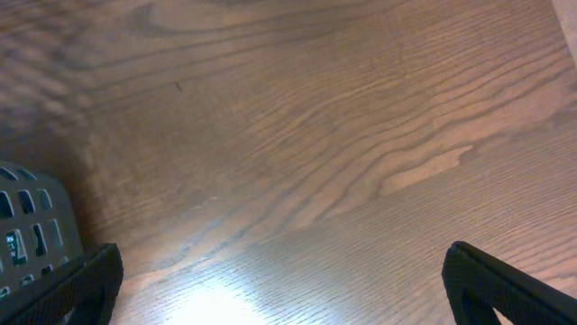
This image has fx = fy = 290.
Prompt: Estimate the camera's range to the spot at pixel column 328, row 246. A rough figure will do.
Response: Approximately 33 centimeters

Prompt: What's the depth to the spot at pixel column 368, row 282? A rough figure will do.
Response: Approximately 33 centimeters

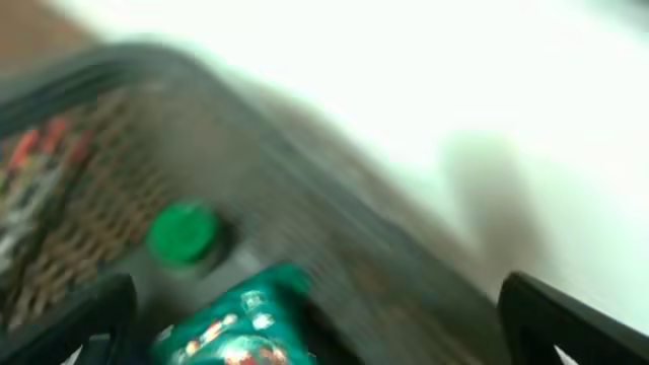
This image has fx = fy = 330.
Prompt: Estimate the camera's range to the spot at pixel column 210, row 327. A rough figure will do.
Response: Approximately 33 centimeters

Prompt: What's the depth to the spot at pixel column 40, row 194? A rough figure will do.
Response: Approximately 31 centimeters

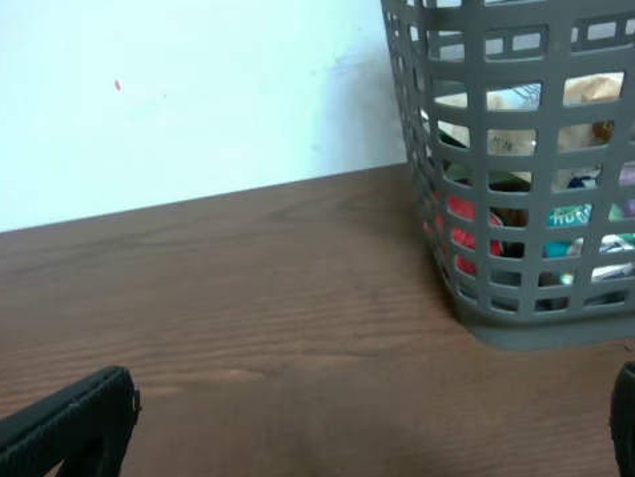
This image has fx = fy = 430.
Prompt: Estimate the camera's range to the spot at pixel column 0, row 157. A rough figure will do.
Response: Approximately 59 centimeters

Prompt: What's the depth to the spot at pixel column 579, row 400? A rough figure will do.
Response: Approximately 26 centimeters

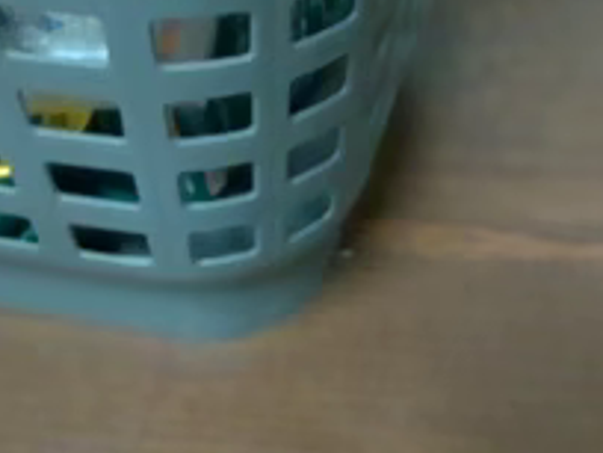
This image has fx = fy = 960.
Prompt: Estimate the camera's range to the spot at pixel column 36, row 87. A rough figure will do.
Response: Approximately 23 centimeters

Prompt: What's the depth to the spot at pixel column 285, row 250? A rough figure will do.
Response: Approximately 28 centimeters

